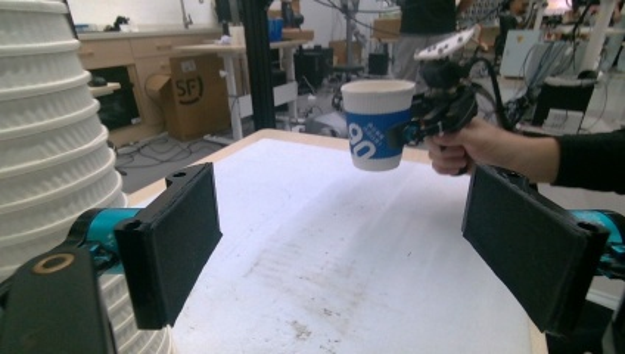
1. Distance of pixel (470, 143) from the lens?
The camera is 14.6in from pixel (470, 143).
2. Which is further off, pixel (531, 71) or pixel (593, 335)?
Pixel (531, 71), I'd say.
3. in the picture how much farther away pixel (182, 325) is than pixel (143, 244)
8.7in farther.
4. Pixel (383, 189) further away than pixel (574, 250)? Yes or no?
Yes.
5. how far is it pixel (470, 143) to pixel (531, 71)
Approximately 124.9in.
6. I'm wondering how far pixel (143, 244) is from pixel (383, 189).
approx 18.2in
